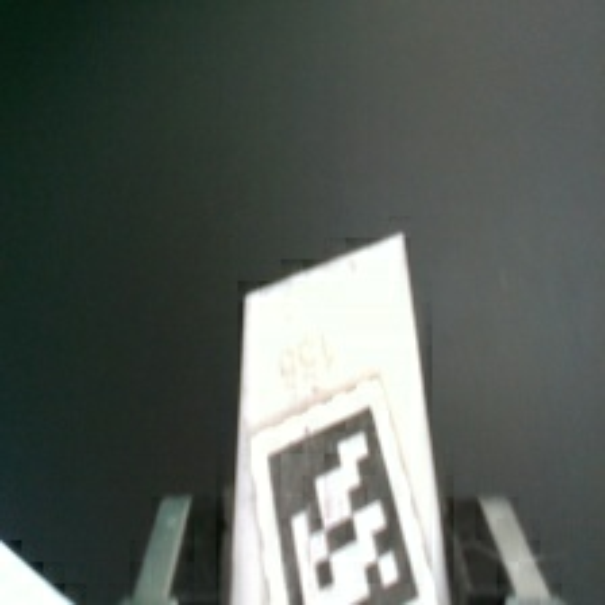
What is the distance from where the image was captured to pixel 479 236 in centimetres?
15.7

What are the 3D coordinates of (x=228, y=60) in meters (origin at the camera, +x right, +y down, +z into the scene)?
(-0.047, -0.079, 0.254)

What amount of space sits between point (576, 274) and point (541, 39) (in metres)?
0.065

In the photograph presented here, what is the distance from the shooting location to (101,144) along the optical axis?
27.8 centimetres

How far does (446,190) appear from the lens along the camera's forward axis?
168 mm

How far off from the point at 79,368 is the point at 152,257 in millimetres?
48

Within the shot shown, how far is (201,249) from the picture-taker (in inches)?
8.32

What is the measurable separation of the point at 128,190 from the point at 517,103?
205 millimetres

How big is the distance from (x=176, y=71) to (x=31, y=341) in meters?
0.124

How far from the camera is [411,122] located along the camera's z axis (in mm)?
186

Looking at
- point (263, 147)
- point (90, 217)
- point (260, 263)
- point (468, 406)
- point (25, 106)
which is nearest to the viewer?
point (468, 406)

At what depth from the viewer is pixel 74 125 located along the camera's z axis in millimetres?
301

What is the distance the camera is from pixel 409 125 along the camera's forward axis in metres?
0.186

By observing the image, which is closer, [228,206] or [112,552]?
[112,552]

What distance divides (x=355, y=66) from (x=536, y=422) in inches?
4.96

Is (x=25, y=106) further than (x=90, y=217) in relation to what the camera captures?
Yes

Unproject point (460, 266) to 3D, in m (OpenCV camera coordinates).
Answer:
(0.056, -0.007, 0.156)

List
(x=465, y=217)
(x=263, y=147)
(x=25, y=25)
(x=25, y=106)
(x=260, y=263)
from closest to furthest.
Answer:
(x=465, y=217) → (x=260, y=263) → (x=263, y=147) → (x=25, y=106) → (x=25, y=25)

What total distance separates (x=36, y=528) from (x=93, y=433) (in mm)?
35

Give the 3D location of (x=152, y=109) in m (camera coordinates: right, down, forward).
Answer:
(-0.097, -0.067, 0.270)

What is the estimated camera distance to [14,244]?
283 mm

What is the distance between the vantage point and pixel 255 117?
0.749 ft

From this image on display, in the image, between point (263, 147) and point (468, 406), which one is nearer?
point (468, 406)
